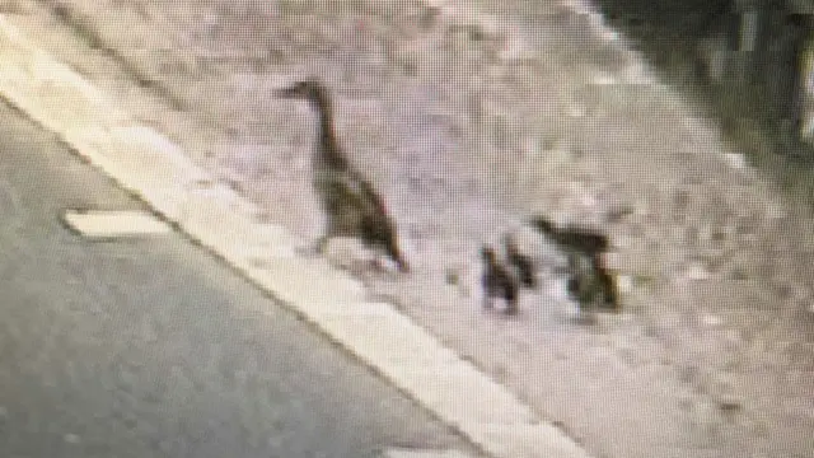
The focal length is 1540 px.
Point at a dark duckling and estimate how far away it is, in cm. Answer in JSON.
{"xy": [497, 283], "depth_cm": 316.6}
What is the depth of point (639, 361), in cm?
321.1
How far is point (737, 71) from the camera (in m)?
2.648
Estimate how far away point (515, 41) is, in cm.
261.8
